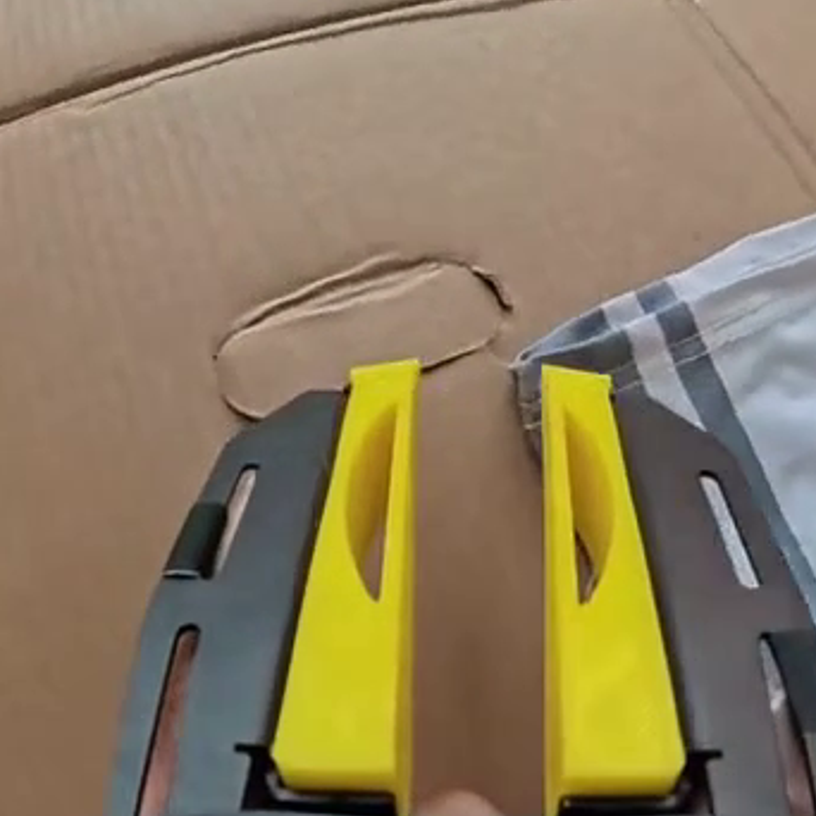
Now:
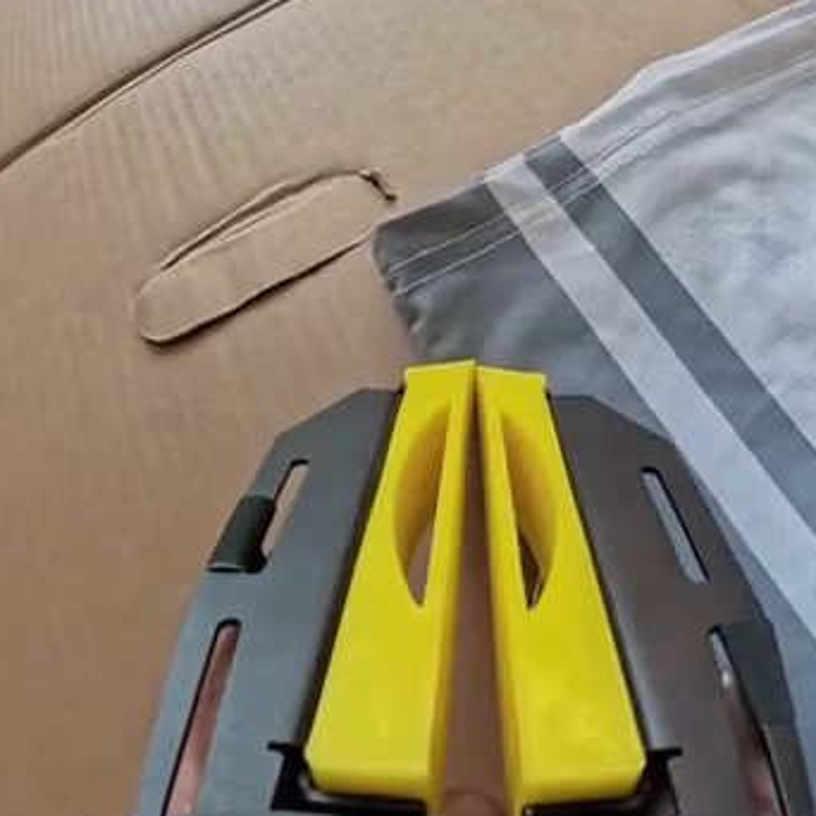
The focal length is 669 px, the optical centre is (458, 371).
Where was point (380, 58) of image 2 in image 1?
[487, 137]
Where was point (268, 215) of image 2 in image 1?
[373, 293]
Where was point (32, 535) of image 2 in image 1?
[85, 620]
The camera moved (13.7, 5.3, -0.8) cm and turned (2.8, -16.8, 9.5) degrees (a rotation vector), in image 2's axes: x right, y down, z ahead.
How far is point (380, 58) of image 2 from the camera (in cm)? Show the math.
Same point in image 1: (487, 137)
Lens distortion: too large to triangulate
Depth by eye: about 33.8 cm
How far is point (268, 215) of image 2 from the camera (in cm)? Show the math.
Same point in image 1: (373, 293)
Lens distortion: small
With the camera's turn undone = (373, 293) rotated by (-2.8, 16.8, -9.5) degrees = (561, 325)
Disparity in x = 561 - 268 = 293 px
Pixels from centre = 561 - 458 = 103 px
Depth = (focal length * move right - pixels from centre * move ahead) / disparity = (669 * 13.7 - 103 * (-0.8)) / 293 = (9165.3 - (-82.4)) / 293 = 9247.7 / 293 = 31.6 cm
